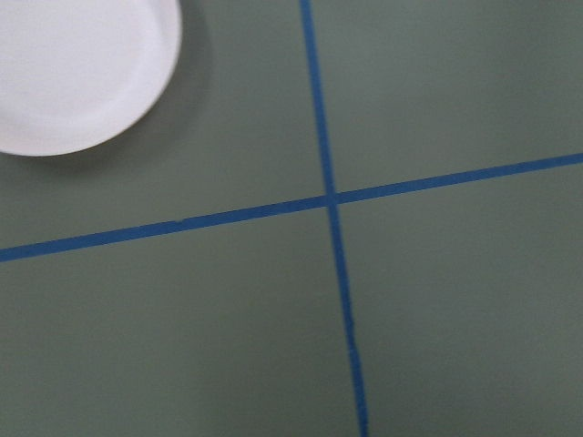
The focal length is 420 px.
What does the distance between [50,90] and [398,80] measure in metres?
0.298

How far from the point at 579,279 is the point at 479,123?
0.191 meters

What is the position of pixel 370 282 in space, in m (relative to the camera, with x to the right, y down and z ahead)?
(0.072, 0.057, 0.388)

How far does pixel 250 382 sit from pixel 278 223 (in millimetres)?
140

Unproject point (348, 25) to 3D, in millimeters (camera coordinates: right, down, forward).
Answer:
(52, -179, 388)

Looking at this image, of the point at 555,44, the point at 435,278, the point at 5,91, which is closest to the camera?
the point at 5,91

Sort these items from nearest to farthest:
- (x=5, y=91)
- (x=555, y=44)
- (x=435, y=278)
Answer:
(x=5, y=91) < (x=435, y=278) < (x=555, y=44)

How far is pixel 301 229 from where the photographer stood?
377 millimetres

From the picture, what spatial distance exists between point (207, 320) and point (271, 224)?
9.8cm

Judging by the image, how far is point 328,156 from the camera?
0.383 m

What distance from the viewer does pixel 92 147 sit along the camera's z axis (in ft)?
1.122

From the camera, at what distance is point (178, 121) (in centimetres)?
35.8

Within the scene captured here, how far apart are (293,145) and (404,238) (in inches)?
5.27

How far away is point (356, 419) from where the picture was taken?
1.258ft

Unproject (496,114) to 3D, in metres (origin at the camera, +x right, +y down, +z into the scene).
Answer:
(0.201, -0.104, 0.415)

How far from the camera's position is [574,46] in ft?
1.422

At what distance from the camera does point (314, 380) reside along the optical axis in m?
0.377

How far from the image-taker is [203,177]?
36.1 centimetres

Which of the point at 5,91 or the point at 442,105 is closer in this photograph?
the point at 5,91

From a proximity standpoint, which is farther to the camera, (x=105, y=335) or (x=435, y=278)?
(x=435, y=278)

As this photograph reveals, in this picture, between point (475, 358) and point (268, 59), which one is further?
point (475, 358)

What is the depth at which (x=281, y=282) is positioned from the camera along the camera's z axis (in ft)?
1.224

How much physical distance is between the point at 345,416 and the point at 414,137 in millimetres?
265
